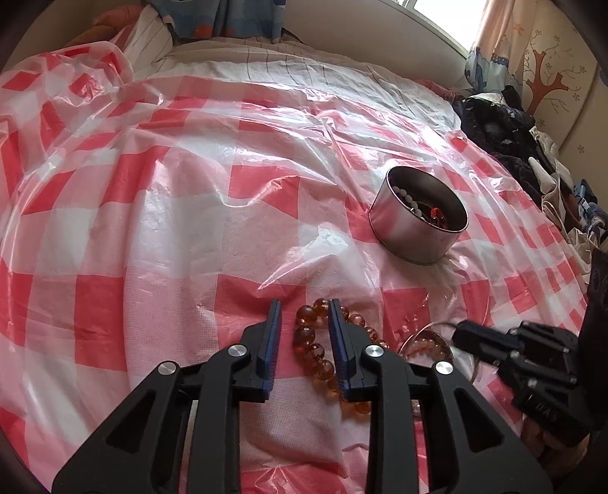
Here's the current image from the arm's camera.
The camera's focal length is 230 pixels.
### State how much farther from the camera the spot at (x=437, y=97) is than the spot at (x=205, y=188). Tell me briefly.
Approximately 63.9 cm.

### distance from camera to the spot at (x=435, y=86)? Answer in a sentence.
It's roughly 83.0 cm from the lens.

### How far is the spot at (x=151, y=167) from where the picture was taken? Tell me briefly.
About 14.0 cm.

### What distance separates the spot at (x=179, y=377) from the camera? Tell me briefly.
6.4 cm from the camera.

